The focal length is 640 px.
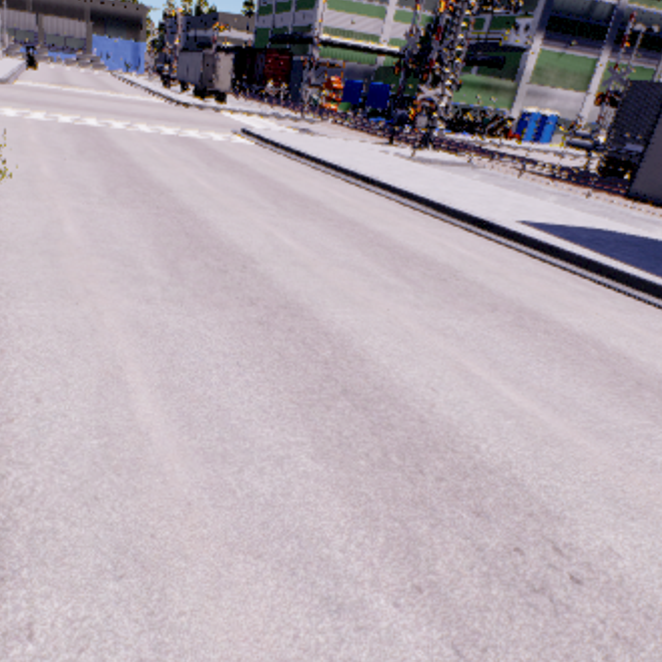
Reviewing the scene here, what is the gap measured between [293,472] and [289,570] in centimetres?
108

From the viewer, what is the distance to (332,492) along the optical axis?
4.46 m

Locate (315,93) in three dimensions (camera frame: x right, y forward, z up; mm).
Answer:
(-2330, 74812, 25089)

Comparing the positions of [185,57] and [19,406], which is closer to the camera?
[19,406]

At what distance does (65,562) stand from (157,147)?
20453 mm

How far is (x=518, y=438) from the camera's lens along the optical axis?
19.4ft

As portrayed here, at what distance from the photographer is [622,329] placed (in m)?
10.0

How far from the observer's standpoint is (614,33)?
72419 millimetres

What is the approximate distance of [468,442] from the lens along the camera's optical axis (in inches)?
222

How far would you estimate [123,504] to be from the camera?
3.81 meters

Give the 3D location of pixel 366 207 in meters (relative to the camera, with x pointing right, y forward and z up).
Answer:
(0.73, 16.84, 2.92)

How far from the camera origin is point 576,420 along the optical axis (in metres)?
6.57

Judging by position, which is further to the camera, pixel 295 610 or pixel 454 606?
pixel 454 606

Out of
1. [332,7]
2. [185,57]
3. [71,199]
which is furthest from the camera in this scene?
[332,7]

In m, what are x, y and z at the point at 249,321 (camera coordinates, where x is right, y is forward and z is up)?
(-0.97, 7.47, 0.08)

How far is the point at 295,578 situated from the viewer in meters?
3.53

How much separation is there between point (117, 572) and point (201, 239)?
8.14m

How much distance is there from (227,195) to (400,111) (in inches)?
848

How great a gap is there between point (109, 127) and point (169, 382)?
2282cm

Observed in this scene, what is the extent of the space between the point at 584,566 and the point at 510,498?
751 mm

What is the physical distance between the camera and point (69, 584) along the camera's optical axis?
121 inches

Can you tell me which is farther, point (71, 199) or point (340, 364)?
point (71, 199)

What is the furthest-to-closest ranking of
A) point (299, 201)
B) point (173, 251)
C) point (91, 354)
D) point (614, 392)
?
point (299, 201), point (173, 251), point (614, 392), point (91, 354)
